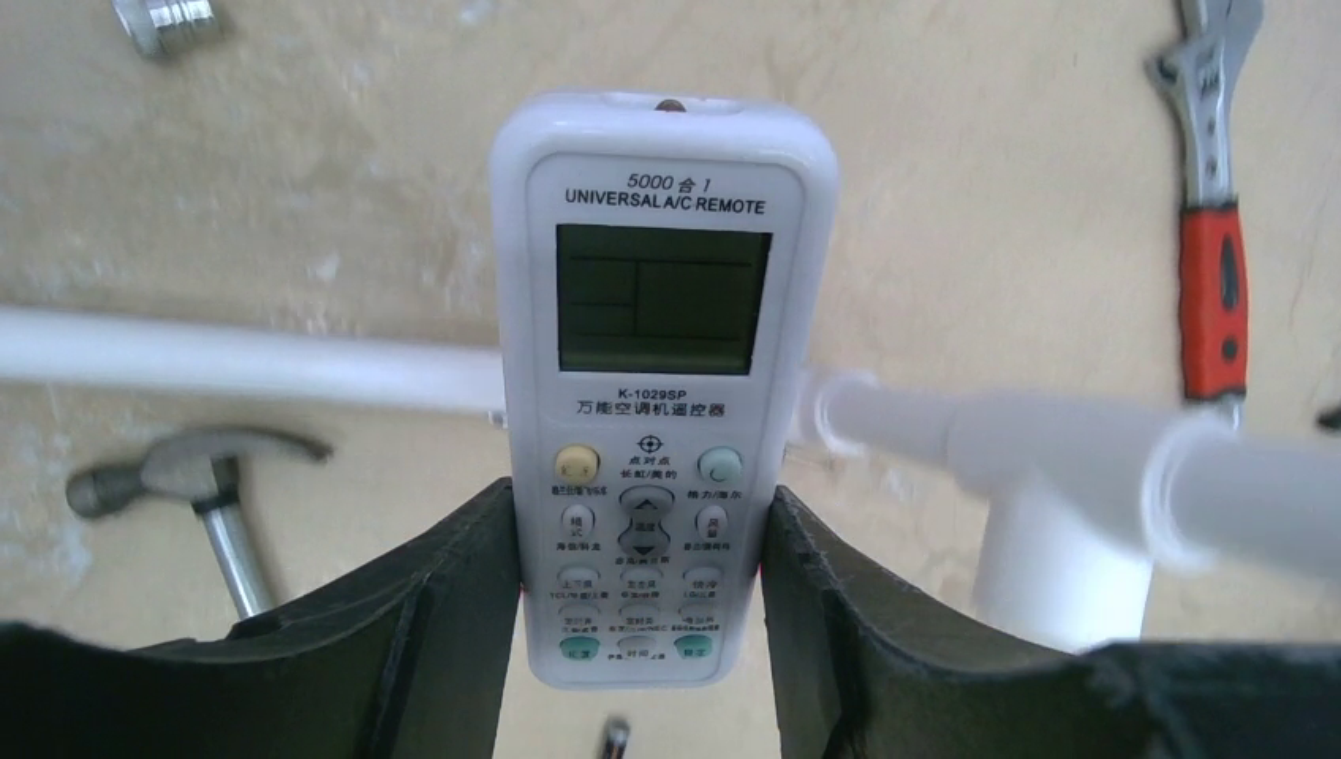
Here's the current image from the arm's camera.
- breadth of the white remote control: 5 centimetres
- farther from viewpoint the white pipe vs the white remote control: the white pipe
